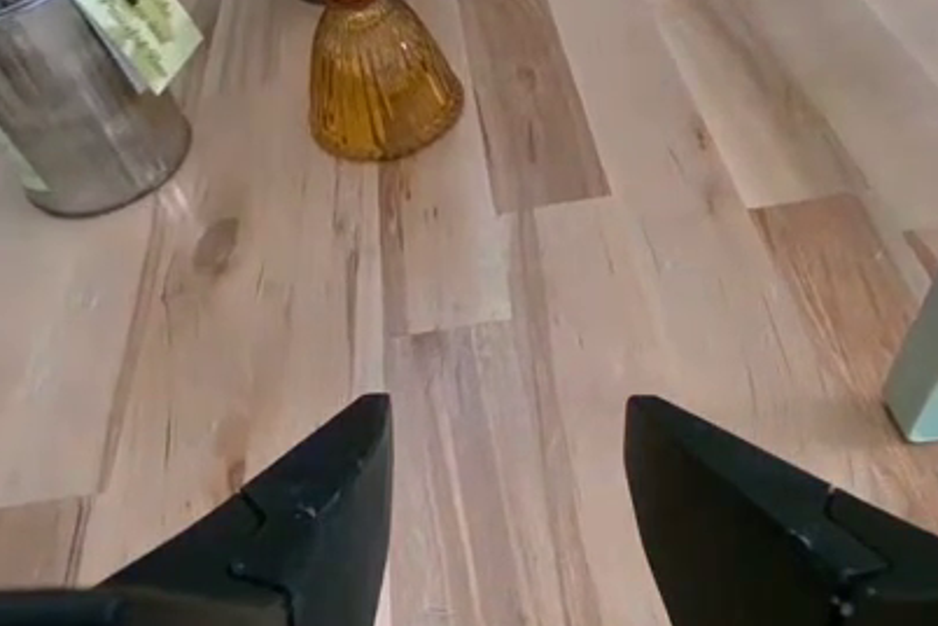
Input: To reach the ribbed amber bell-shaped holder at (386, 89), how far do I go left or right, up or down, forward or back (mm)?
Output: left: 39 mm, up: 27 mm and forward: 221 mm
